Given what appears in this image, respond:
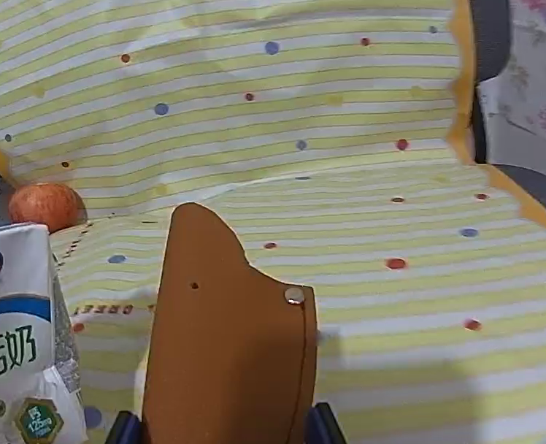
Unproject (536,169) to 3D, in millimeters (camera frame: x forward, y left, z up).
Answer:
(698, -466, 115)

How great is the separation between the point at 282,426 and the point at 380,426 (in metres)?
0.110

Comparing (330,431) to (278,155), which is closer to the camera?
(330,431)

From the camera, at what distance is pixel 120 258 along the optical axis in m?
0.363

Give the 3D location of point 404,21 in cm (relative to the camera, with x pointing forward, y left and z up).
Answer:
(44.8, -14.7, 22.5)

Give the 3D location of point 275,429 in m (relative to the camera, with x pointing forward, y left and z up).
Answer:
(0.112, -0.002, -0.055)

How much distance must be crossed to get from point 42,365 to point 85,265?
0.698 feet

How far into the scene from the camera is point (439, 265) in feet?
1.013

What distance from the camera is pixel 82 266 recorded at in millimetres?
367

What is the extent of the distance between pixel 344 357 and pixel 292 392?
126mm

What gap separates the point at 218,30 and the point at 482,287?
0.353 metres

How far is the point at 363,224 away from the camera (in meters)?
0.377

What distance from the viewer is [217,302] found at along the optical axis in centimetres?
13.7

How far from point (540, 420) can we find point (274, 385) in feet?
0.534

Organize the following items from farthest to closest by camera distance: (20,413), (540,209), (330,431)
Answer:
(540,209) > (20,413) > (330,431)

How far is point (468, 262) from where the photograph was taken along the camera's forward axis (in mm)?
306

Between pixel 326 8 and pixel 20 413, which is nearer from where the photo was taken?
pixel 20 413

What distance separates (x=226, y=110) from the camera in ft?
1.594

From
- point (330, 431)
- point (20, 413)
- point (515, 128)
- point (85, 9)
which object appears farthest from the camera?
point (515, 128)

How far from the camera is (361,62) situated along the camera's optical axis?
0.469 metres

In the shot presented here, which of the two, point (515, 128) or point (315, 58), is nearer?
point (315, 58)

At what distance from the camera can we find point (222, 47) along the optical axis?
0.453 m

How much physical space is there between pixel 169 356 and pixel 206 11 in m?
0.415
